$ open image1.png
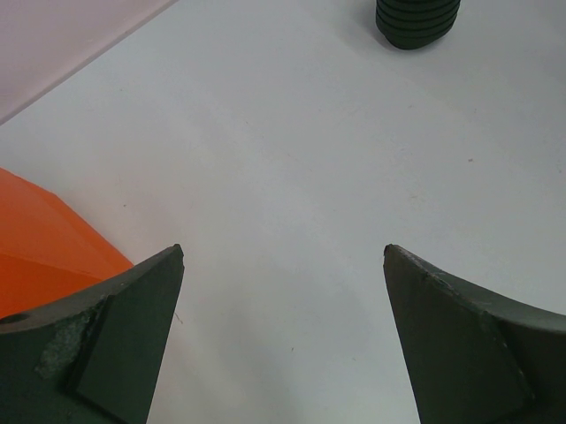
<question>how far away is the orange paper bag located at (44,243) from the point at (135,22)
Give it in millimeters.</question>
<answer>406 millimetres.</answer>
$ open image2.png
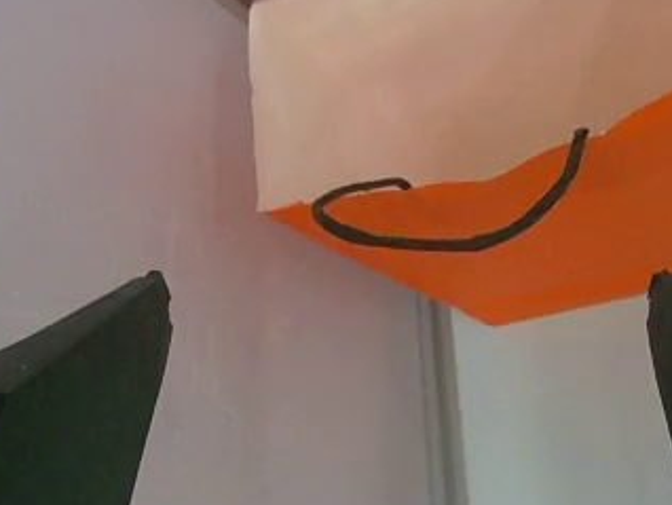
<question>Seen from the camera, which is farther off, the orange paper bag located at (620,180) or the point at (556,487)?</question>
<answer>The point at (556,487).</answer>
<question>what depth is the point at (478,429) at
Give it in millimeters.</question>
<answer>548 millimetres.</answer>
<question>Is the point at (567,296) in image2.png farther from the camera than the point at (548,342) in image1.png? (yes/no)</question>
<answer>Yes.</answer>
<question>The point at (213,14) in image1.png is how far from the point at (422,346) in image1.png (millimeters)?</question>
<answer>513 millimetres.</answer>
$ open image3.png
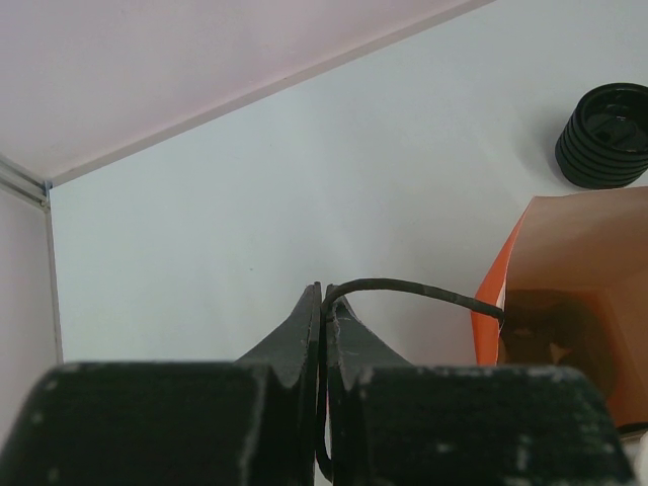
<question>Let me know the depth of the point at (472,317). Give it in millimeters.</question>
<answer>401 millimetres.</answer>
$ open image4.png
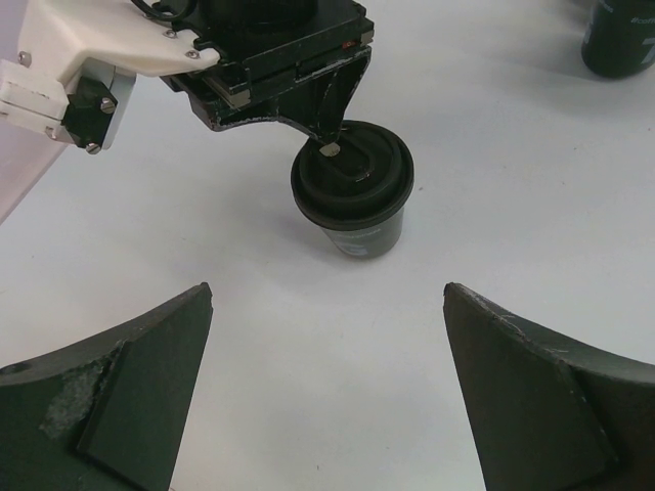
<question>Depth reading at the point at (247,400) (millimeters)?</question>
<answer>340 millimetres.</answer>
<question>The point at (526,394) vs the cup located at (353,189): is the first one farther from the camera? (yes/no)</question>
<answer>No.</answer>
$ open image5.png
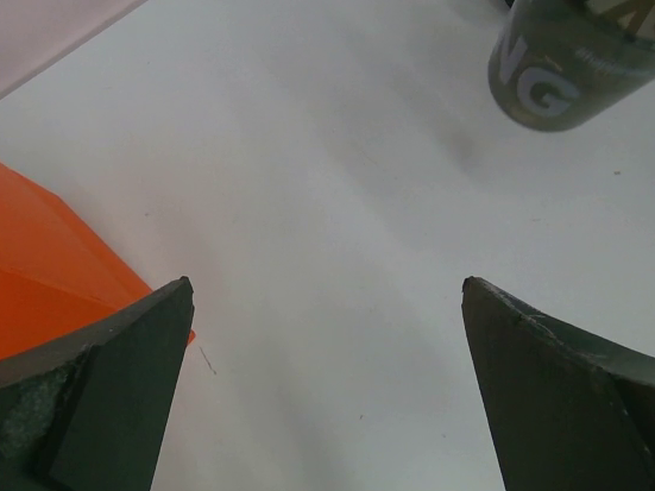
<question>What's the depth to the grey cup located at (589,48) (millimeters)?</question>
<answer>178 millimetres.</answer>
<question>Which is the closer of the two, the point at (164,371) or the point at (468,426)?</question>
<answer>The point at (164,371).</answer>
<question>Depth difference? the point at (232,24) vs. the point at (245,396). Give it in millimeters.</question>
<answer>126 millimetres.</answer>
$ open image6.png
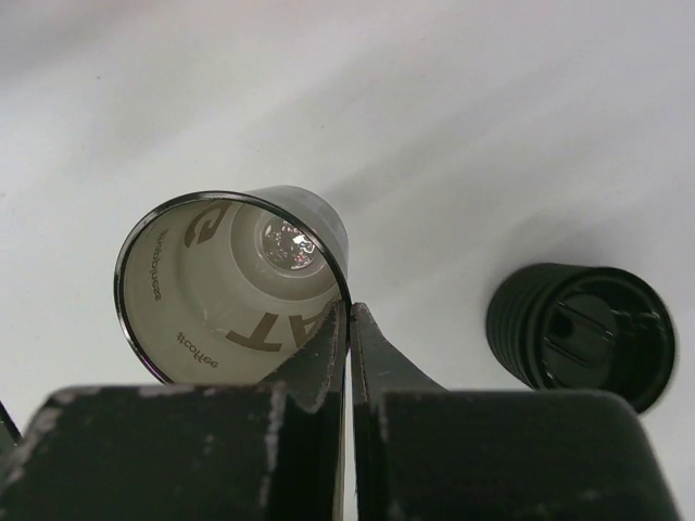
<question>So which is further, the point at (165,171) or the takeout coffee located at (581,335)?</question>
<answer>The point at (165,171).</answer>
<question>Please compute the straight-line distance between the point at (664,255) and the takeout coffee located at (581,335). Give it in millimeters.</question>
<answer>120 millimetres.</answer>
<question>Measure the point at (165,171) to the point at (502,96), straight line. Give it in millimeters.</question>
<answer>267 millimetres.</answer>
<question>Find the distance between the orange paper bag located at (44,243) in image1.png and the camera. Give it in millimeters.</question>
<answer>241 millimetres.</answer>
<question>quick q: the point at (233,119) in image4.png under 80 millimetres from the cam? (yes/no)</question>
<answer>No.</answer>
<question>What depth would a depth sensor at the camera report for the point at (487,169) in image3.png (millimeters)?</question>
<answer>464 millimetres.</answer>
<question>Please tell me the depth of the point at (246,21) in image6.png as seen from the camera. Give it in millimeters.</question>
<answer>324 millimetres.</answer>
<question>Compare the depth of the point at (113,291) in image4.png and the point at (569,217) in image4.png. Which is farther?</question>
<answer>The point at (113,291) in image4.png.</answer>
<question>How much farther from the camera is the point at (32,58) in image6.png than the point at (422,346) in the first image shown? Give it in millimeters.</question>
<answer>223 millimetres.</answer>
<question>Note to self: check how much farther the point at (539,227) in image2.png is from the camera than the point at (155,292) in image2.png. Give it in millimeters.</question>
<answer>217 millimetres.</answer>
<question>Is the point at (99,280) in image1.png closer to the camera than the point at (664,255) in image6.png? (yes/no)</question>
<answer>Yes.</answer>
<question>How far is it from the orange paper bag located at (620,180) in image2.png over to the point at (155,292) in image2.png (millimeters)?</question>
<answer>228 millimetres.</answer>
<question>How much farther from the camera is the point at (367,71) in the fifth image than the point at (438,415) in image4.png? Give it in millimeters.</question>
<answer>108 millimetres.</answer>
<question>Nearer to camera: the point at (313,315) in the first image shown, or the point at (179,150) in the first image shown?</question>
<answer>The point at (313,315) in the first image shown.</answer>
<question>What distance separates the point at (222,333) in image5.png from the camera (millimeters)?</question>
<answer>357 millimetres.</answer>
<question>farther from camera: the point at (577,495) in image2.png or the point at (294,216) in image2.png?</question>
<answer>The point at (577,495) in image2.png.</answer>
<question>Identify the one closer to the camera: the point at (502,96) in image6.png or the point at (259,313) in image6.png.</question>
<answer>The point at (259,313) in image6.png.</answer>
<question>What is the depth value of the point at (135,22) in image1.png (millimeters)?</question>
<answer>505 millimetres.</answer>
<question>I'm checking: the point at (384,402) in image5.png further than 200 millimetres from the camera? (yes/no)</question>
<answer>Yes.</answer>
